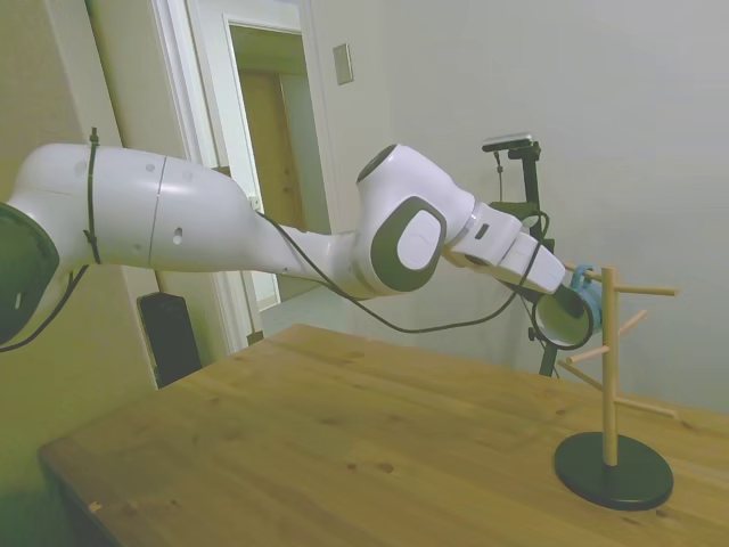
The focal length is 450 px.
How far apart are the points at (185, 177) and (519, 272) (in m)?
0.370
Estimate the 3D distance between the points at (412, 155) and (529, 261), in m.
0.184
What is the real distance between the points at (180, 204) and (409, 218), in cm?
23.5
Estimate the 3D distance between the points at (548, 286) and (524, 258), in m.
0.046
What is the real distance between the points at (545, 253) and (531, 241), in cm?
2.2
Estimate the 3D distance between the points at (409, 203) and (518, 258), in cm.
14.2
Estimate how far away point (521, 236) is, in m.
0.525
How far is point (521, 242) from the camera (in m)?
0.523
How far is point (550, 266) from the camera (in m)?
0.523
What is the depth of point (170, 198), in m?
0.390
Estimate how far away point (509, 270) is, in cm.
52.2
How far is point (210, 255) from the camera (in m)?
0.422
